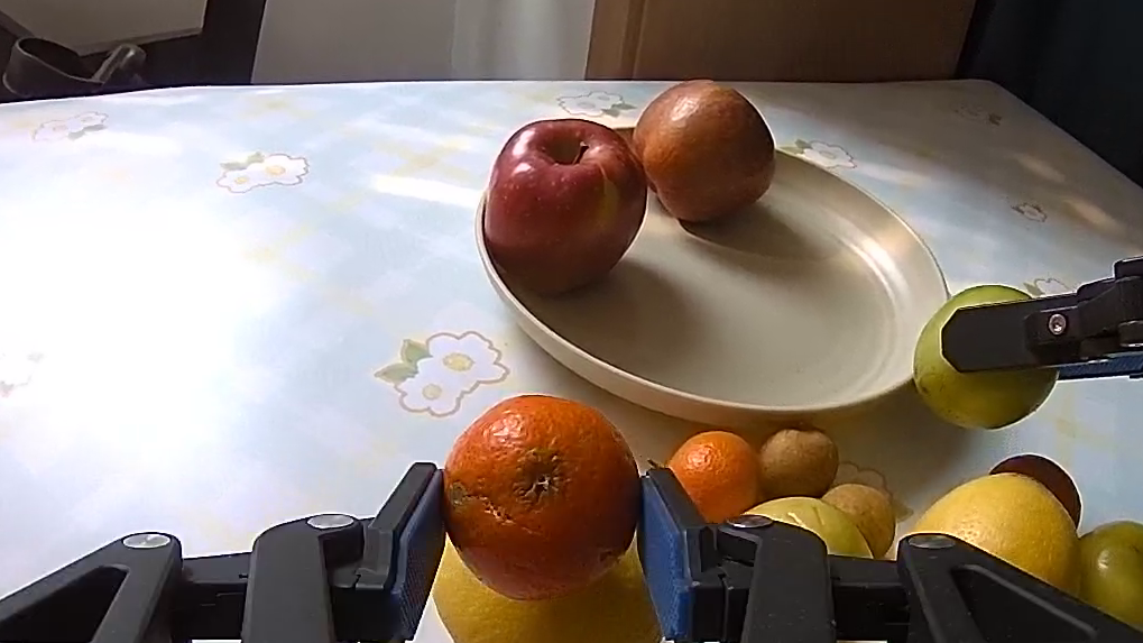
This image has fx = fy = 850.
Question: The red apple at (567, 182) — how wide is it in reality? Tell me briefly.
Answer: Around 5.9 centimeters across.

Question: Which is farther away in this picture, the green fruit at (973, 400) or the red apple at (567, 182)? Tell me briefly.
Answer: The red apple, it's more distant.

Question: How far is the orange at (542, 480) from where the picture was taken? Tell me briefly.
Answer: The camera is 14.8 centimeters from the orange at (542, 480).

